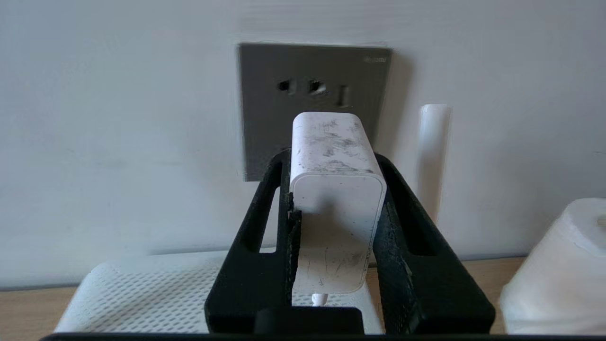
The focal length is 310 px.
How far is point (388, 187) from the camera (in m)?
0.104
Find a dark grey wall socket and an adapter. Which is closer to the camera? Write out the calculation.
Dark grey wall socket: pixel (312, 95), depth ≈ 18.7 cm
Adapter: pixel (334, 190), depth ≈ 9.5 cm
Comparison: 9.5 < 18.7
Closer: adapter
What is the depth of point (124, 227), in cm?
24.1
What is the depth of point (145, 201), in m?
0.229
